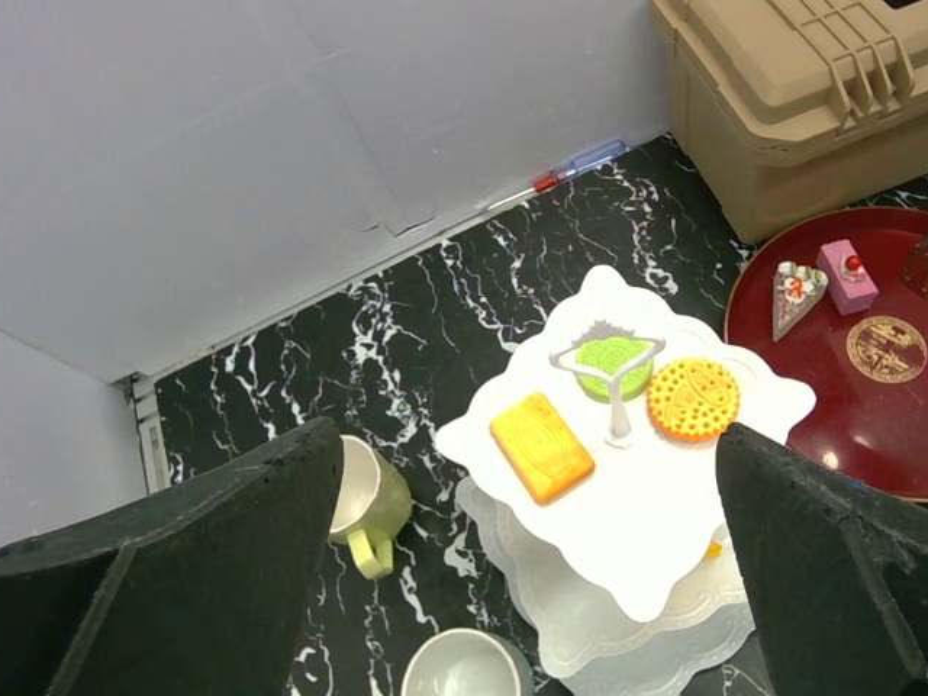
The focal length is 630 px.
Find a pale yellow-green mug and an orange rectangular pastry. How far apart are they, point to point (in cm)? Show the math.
Pale yellow-green mug: at (374, 496), depth: about 49.8 cm
Orange rectangular pastry: at (545, 453), depth: about 33.0 cm
Gap in the image plane: about 14.7 cm
Depth gap = 49.8 - 33.0 = 16.8 cm
Total distance = sqrt(gap in the image plane^2 + depth gap^2) = sqrt(14.7^2 + 16.8^2) = 22.3 cm
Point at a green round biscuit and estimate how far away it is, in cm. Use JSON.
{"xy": [605, 354], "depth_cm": 35.2}
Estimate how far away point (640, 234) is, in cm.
70.1
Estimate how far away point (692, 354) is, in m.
0.346
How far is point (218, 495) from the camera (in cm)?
9.5
